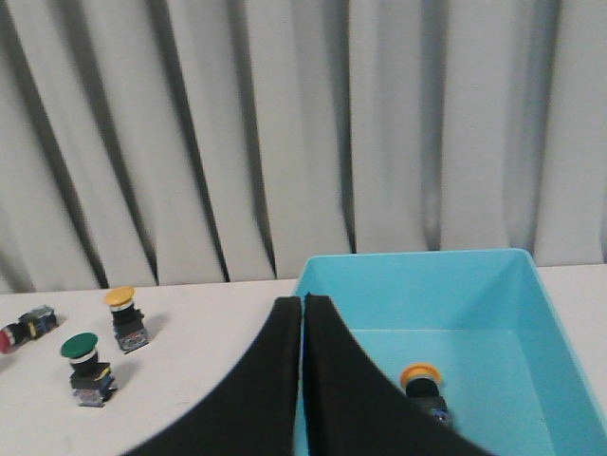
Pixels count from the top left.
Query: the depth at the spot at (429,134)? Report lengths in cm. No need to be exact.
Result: 62 cm.
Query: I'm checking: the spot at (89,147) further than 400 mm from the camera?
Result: Yes.
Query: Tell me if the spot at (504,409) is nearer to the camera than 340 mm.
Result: No.
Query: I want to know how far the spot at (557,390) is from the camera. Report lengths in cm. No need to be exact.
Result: 38 cm.
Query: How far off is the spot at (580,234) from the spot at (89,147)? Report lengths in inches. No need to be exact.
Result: 27 in.
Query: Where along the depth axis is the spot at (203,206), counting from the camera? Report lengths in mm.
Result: 709 mm.
